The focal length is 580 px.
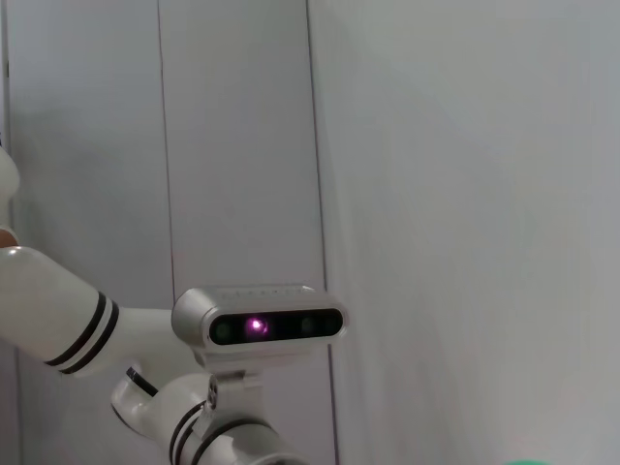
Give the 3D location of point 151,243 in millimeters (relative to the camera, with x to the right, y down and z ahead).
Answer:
(-232, 14, 828)

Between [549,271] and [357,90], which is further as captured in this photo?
[357,90]

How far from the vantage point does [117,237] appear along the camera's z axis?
2.666ft

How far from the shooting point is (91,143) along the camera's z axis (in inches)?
31.64

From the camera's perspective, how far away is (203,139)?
856mm

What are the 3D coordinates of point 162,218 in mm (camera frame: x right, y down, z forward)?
(-219, -22, 834)

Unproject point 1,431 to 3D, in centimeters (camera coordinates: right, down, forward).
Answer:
(-40.0, 25.1, 75.1)

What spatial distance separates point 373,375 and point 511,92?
0.429 meters

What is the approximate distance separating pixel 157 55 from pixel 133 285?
0.326 m

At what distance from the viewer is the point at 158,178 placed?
83.4 cm

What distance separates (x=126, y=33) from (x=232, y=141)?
20.5 cm

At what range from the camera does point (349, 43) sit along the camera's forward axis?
0.850 m

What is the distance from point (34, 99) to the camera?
30.74 inches

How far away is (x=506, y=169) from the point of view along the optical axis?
0.609m

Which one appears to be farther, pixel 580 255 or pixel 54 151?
pixel 54 151

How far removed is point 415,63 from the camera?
722 mm

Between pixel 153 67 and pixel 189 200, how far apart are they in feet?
0.634

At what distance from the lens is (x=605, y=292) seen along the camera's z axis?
51.9 centimetres

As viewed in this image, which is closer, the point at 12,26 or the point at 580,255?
the point at 580,255

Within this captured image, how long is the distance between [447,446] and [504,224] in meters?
0.276

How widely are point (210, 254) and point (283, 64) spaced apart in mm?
312
